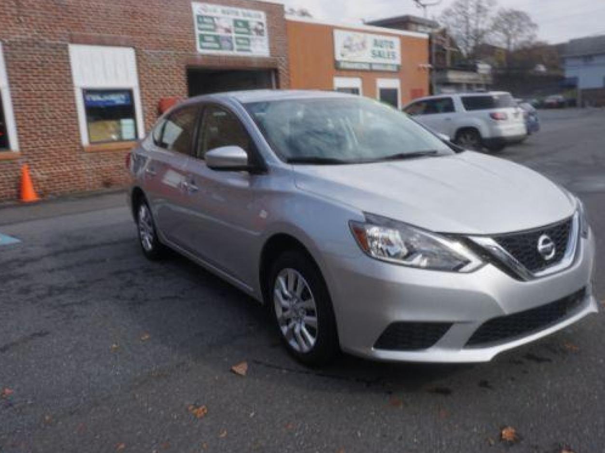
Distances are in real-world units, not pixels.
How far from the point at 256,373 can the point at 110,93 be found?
11.1 meters

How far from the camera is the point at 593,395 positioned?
2965 millimetres

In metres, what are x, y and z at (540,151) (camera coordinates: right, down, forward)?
(7.09, -2.24, 16.89)

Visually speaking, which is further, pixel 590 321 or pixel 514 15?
pixel 514 15

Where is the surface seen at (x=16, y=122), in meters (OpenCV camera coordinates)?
(-5.68, -2.06, 11.67)

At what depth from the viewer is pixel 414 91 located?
23031 millimetres

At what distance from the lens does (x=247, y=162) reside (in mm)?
3806

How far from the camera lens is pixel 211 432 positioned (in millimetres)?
2872

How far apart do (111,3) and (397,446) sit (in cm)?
1259

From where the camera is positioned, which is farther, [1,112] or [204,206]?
[1,112]

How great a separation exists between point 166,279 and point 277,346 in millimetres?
2024

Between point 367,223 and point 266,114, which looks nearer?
point 367,223

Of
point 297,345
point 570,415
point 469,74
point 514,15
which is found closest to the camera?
point 570,415

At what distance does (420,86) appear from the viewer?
23337 mm

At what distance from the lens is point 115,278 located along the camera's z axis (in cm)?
561

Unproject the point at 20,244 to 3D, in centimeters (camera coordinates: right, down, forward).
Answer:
(-361, 23, 749)

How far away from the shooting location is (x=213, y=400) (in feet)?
10.4

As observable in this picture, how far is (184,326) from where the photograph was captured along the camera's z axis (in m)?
4.28

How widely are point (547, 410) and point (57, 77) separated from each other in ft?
38.9

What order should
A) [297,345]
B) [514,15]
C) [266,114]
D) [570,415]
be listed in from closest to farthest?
[570,415]
[297,345]
[266,114]
[514,15]

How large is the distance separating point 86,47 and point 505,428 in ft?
40.1

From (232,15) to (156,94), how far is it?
10.4ft

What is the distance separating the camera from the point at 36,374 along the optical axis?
143 inches
